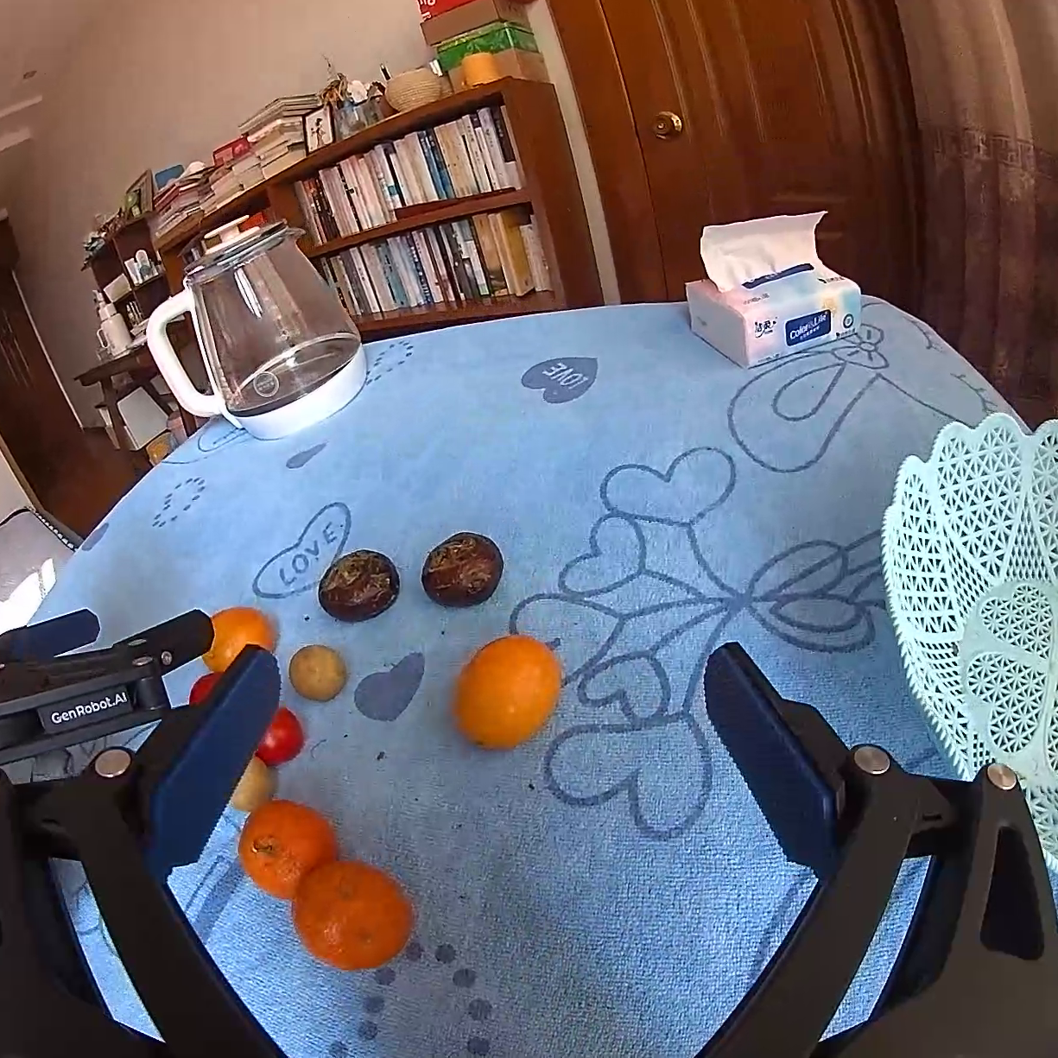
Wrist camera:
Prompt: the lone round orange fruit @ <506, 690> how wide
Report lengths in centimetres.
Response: 3.7cm

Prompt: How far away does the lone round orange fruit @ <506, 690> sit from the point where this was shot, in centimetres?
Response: 17.9cm

